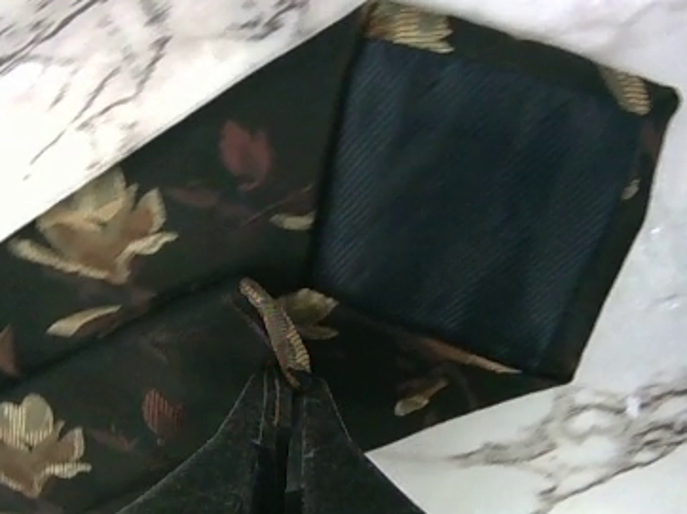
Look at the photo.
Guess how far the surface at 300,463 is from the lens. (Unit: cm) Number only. 9.4
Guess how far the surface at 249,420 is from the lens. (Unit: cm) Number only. 11.4
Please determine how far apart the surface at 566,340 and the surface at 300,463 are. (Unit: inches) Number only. 2.9
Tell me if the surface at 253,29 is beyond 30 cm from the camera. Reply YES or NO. NO.
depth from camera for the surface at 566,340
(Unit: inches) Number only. 5.9
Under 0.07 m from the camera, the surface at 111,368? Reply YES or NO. NO.
